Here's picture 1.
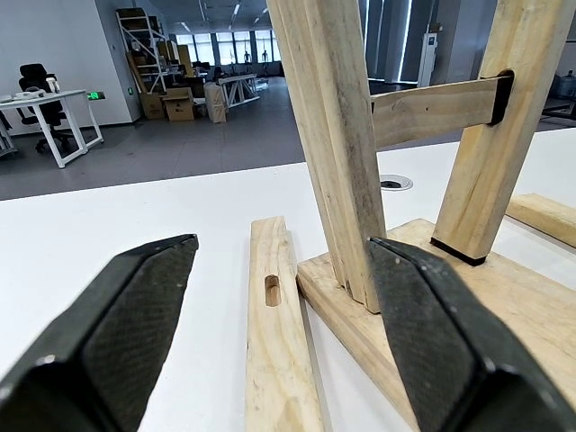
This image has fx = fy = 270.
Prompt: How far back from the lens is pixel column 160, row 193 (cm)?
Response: 40.6

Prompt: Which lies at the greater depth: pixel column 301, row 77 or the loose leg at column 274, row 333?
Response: loose leg at column 274, row 333

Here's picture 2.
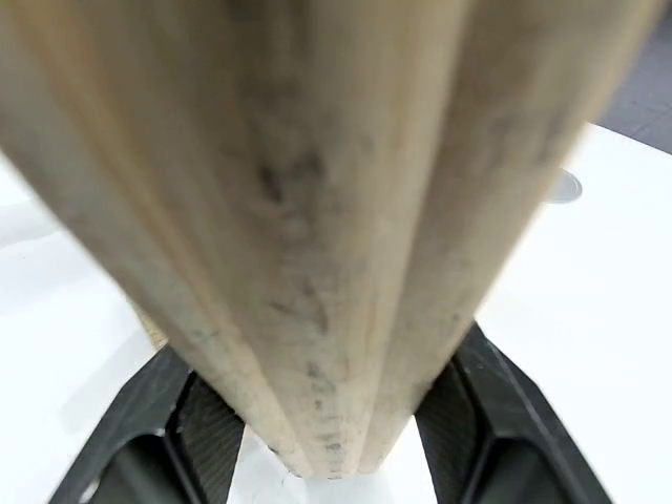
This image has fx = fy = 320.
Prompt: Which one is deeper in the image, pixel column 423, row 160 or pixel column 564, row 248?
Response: pixel column 564, row 248

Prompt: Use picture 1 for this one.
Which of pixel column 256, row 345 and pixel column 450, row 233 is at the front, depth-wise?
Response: pixel column 256, row 345

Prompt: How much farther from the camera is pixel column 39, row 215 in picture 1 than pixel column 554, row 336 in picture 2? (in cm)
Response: 15.5

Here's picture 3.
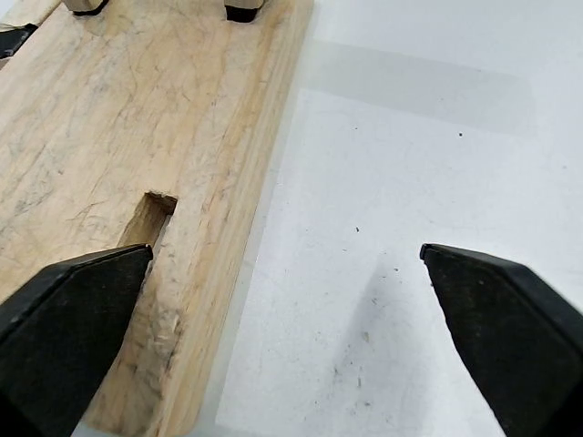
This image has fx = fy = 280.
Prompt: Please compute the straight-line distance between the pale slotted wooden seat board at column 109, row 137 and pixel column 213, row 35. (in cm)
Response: 6.8

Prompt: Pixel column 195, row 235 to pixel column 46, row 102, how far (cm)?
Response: 9.7

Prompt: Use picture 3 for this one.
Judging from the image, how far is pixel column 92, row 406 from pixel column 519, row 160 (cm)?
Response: 18.3

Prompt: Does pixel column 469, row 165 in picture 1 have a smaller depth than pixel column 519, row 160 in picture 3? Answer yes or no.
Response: no

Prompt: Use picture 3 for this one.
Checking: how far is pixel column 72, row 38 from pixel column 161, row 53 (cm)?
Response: 5.2

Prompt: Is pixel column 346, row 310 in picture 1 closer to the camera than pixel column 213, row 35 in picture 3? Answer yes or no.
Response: no

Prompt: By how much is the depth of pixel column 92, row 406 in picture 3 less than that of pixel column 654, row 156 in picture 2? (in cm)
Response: 24.1

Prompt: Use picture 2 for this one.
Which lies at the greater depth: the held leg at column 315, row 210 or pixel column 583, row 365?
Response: pixel column 583, row 365

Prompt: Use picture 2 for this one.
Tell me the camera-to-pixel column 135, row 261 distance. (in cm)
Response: 4.0

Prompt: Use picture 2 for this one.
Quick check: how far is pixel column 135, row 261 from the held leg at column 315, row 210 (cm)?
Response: 2.4

